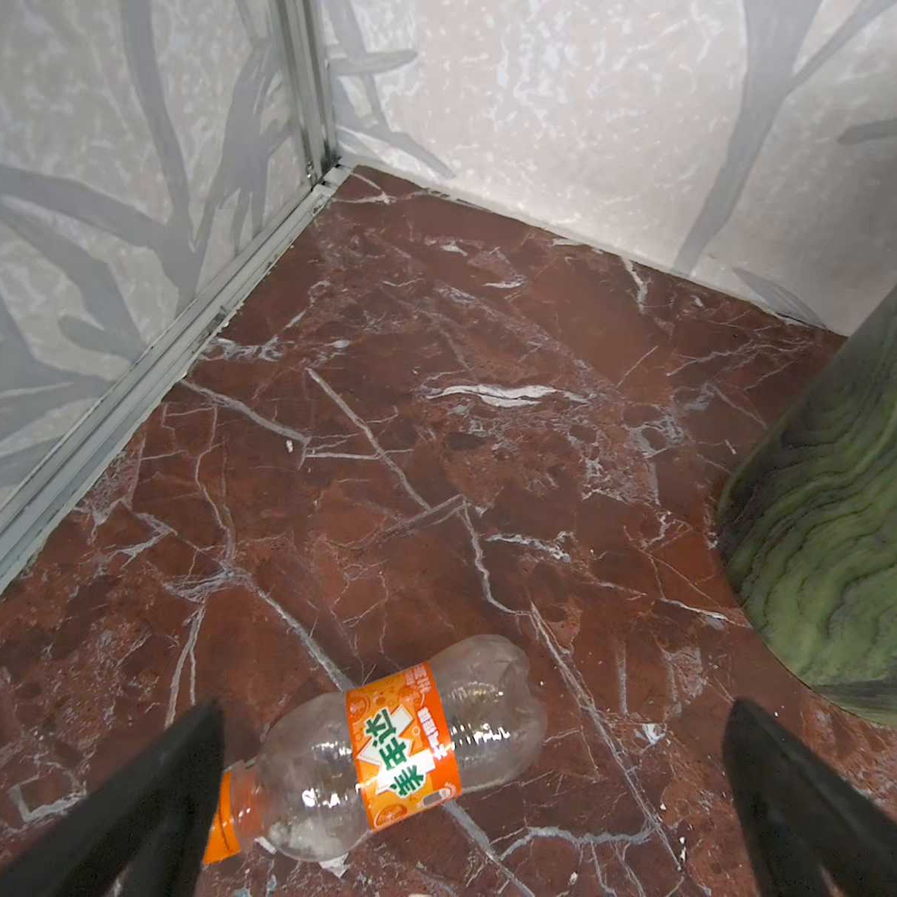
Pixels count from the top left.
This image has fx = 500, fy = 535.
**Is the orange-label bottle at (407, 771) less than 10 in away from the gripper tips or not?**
yes

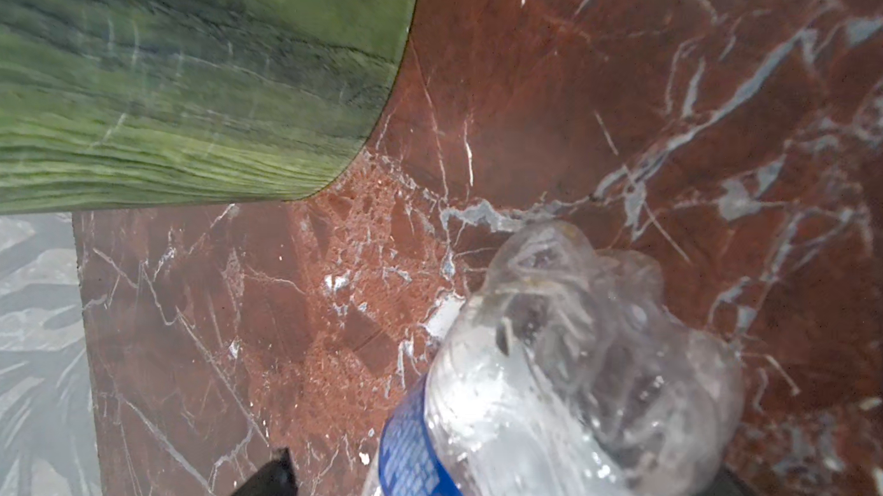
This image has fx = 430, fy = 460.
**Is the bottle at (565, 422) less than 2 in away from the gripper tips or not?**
yes

